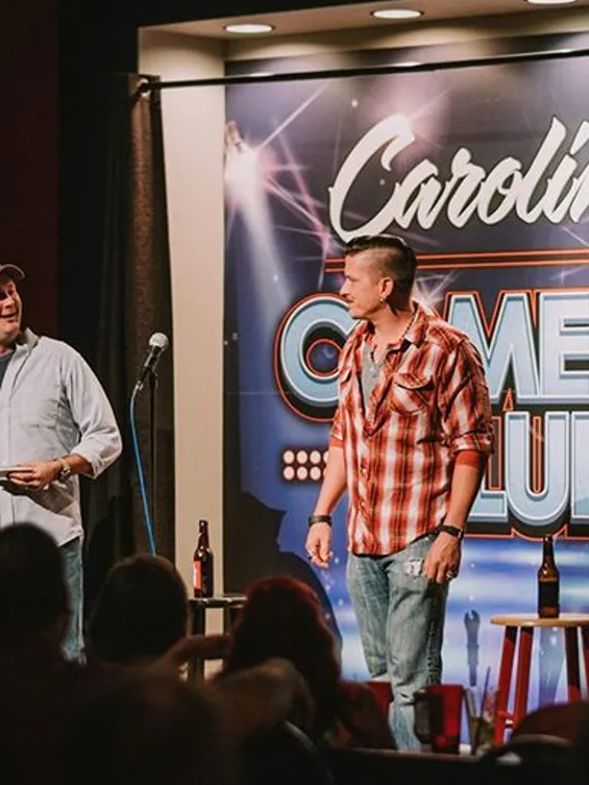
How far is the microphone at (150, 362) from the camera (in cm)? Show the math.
Edge pixels: (163, 333), (135, 390)
Physical size parallel to the image plane ≈ 23.5 cm
Size in pixels = sqrt((163 - 135)^2 + (390 - 333)^2) = 64 px
Focal length ≈ 3090 px
Depth = focal length * physical size / size in pixels = 3090 * 23.5 / 64 = 1134.6 cm
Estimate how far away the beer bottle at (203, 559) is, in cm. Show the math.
Edge pixels: (203, 519), (203, 598)
Physical size parallel to the image plane ≈ 28.9 cm
Size in pixels = 598 - 519 = 79 px
Depth = focal length * physical size / size in pixels = 3090 * 28.9 / 79 = 1130.4 cm
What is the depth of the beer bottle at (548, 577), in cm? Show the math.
Edge pixels: (548, 535), (548, 619)
Physical size parallel to the image plane ≈ 28.1 cm
Size in pixels = 619 - 535 = 84 px
Depth = focal length * physical size / size in pixels = 3090 * 28.1 / 84 = 1033.7 cm
